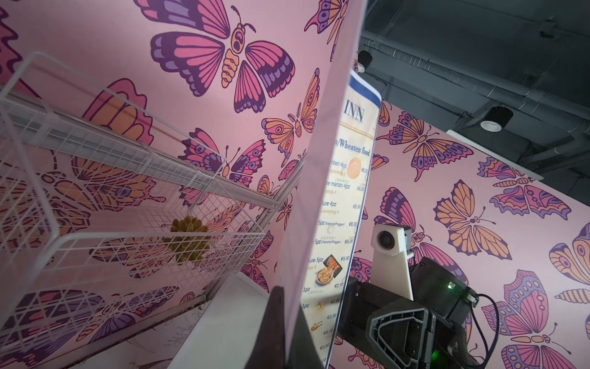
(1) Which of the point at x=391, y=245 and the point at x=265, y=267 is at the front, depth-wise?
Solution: The point at x=391, y=245
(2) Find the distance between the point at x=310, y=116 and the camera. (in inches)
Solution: 25.8 inches
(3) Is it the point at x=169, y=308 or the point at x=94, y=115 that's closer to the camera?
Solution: The point at x=94, y=115
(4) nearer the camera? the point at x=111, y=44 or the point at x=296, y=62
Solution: The point at x=111, y=44
